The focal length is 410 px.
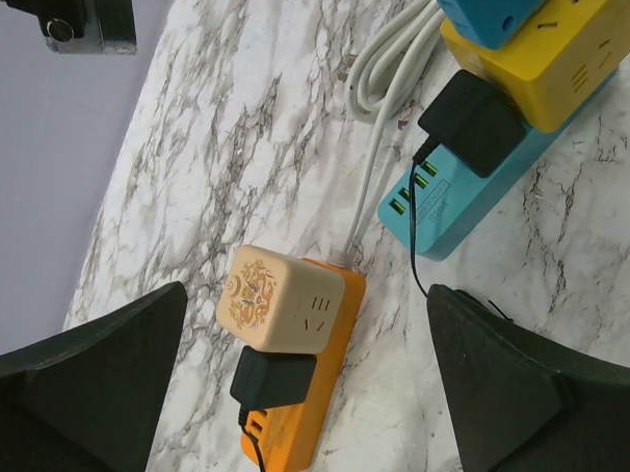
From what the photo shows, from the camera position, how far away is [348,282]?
0.296 metres

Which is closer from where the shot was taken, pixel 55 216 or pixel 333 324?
pixel 333 324

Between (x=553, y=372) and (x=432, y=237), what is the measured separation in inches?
7.24

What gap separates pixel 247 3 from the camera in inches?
19.40

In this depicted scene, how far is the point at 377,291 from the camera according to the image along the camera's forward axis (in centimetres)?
30.0

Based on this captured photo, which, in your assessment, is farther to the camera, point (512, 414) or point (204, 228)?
point (204, 228)

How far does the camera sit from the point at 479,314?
109 millimetres

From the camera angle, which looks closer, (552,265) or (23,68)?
(552,265)

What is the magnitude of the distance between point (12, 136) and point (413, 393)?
61.6 cm

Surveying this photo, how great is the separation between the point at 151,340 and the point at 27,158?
60.6 cm

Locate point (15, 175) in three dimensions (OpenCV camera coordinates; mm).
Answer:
(-423, -86, 580)

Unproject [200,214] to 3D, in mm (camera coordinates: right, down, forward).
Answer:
(-131, -24, 469)

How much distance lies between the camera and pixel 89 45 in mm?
112

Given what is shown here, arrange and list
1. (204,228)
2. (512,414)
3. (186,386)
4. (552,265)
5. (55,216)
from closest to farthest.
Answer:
(512,414)
(552,265)
(186,386)
(204,228)
(55,216)

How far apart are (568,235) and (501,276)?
4.3cm

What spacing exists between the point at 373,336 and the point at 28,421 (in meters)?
0.245

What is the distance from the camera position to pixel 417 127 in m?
0.305

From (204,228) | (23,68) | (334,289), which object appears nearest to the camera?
(334,289)

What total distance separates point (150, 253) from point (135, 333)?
0.448 metres

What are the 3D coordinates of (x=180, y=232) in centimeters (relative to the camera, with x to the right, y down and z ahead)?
(-16.1, -0.4, 49.0)

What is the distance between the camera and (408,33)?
283 millimetres

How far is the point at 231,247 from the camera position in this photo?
16.56 inches

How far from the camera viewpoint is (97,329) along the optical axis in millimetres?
99
